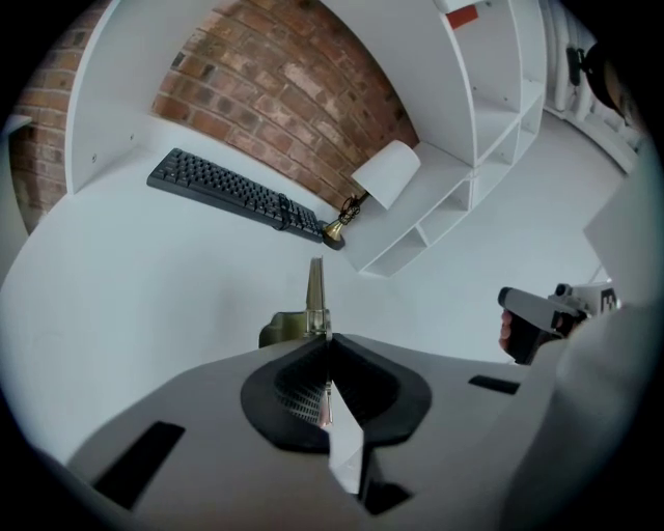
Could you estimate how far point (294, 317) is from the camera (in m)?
0.11

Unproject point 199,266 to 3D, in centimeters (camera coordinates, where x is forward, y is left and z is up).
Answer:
(18.1, 18.3, -0.5)

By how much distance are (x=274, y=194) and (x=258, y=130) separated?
195 millimetres

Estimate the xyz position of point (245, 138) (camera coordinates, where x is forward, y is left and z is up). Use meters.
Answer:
(0.334, 0.237, 0.344)

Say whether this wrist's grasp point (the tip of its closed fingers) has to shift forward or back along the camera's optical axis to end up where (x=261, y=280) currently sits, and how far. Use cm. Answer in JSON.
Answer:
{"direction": "forward", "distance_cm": 14.0}

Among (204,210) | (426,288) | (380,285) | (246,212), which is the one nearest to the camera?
(204,210)

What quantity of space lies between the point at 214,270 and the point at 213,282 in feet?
0.07

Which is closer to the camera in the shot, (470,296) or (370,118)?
(370,118)

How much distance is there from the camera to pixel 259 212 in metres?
0.32

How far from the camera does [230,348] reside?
0.512 feet

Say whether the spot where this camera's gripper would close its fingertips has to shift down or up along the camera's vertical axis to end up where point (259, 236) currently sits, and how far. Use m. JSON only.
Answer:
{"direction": "up", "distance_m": 0.106}

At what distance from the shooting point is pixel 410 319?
2.096 ft

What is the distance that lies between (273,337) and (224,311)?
0.382ft

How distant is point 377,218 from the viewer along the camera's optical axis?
0.52 m

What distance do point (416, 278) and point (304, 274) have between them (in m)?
0.71

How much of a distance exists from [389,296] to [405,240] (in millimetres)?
284

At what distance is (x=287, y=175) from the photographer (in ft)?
1.56

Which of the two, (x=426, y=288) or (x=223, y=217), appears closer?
(x=223, y=217)

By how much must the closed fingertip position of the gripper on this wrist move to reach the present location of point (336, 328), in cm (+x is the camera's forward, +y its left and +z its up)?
(20.5, -0.4, -8.6)

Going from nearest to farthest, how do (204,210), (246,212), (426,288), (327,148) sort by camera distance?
(204,210), (246,212), (327,148), (426,288)

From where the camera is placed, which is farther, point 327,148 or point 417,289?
point 417,289

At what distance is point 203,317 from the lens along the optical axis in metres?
0.15

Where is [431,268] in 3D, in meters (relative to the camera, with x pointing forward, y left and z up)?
(0.810, -0.575, -0.034)

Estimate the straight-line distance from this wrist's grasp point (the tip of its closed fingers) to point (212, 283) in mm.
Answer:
187

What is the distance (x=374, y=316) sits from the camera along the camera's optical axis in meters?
0.44

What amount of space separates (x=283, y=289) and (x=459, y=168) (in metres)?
0.58

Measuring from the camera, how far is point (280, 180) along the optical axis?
0.41 meters
